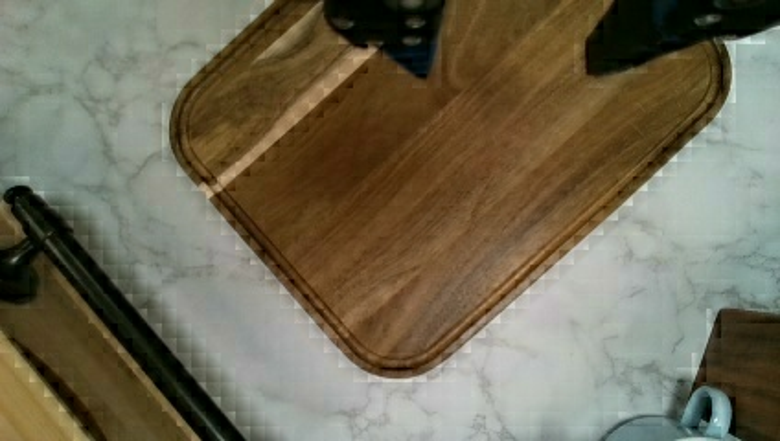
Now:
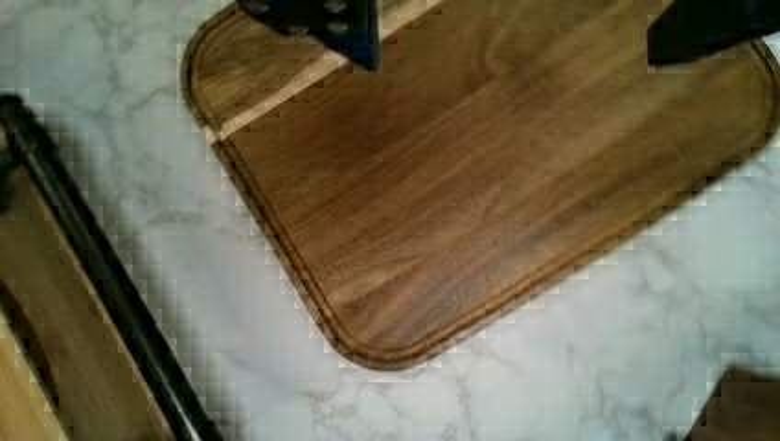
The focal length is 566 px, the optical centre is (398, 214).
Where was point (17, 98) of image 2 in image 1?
[25, 187]
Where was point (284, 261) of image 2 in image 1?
[296, 294]
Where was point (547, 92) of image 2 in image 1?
[509, 95]
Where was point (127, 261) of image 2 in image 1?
[151, 321]
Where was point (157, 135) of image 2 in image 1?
[157, 198]
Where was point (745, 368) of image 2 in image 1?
[737, 310]
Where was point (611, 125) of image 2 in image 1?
[573, 115]
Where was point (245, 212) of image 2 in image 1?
[251, 255]
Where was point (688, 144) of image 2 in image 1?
[646, 119]
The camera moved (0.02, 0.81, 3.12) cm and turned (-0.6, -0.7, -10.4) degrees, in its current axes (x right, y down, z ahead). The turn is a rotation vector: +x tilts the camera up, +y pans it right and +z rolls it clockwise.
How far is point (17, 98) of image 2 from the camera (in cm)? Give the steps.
In image 1: (25, 187)
Lens distortion: small
Corrected for the turn = (25, 187) rotated by (0.6, 0.7, 10.4) degrees = (46, 115)
Shift in x = 46 − 17 = 29 px
Pixels from centre = 46 − 398 = -352 px
Depth = (focal length × move right − pixels from centre × move ahead) ÷ shift = (566 × 0.02 − (-352) × 3.12) ÷ 29 = (11.32 − (-1098.24)) ÷ 29 = 1109.56 ÷ 29 = 38.3 cm
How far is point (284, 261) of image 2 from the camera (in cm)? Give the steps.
In image 1: (296, 294)
Lens distortion: small
Corrected for the turn = (296, 294) rotated by (0.6, 0.7, 10.4) degrees = (291, 269)
Shift in y = 269 − 261 = 8 px, too small to triangulate
Estimated depth ≈ 42.1 cm
